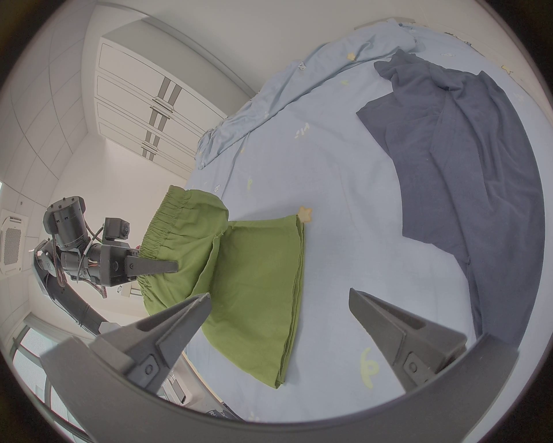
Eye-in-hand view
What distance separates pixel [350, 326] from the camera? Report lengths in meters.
roughly 0.145 meters

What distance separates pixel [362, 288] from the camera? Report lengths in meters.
roughly 0.155 meters

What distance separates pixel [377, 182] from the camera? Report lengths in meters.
roughly 0.187 meters

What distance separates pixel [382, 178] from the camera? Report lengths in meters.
roughly 0.182 meters

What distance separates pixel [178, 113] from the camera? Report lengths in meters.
roughly 1.046 meters

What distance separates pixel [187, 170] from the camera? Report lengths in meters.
roughly 1.954 meters

